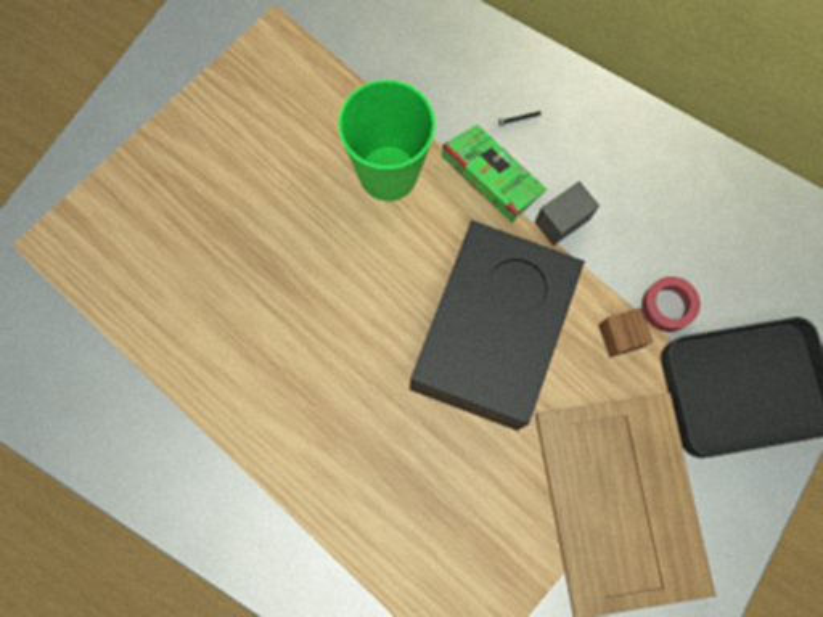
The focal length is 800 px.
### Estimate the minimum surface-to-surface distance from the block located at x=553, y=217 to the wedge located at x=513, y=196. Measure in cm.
1.4

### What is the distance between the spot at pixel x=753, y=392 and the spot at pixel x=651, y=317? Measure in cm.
11.5

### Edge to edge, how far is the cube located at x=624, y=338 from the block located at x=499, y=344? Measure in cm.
3.8

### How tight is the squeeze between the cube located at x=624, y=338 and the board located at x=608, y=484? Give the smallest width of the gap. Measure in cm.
4.1

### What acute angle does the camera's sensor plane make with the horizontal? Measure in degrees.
14

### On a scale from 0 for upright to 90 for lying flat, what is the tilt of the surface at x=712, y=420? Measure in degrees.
90

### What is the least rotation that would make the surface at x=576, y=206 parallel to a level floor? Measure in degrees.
0

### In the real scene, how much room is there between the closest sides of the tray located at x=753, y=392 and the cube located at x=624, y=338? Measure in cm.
1.7

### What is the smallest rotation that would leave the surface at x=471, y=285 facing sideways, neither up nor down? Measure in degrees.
90

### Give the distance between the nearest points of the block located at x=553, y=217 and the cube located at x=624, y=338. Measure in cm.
8.6

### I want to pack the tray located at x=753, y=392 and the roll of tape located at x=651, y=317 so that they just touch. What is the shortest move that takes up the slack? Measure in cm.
0.8

